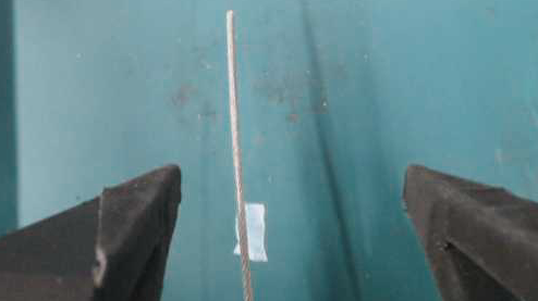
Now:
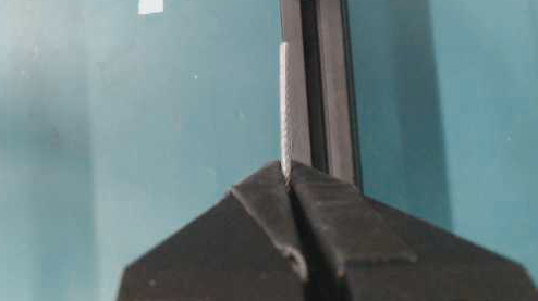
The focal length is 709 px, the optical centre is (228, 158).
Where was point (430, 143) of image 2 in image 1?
out of view
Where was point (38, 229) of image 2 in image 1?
out of view
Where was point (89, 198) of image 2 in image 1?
out of view
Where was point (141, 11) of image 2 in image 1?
out of view
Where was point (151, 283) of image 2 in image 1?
on the gripper
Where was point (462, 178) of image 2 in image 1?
[29, 99]
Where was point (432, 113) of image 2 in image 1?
[3, 29]
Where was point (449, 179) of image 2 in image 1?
[16, 100]
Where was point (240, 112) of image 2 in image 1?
out of view
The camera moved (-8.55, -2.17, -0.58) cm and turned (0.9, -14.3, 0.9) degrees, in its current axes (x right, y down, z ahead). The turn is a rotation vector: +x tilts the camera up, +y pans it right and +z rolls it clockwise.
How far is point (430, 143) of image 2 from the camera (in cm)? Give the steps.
Match in image 1: out of view, so can't triangulate
Depth ≈ 24.5 cm
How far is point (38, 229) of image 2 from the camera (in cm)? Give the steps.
Match in image 1: out of view, so can't triangulate
Depth ≈ 27.4 cm
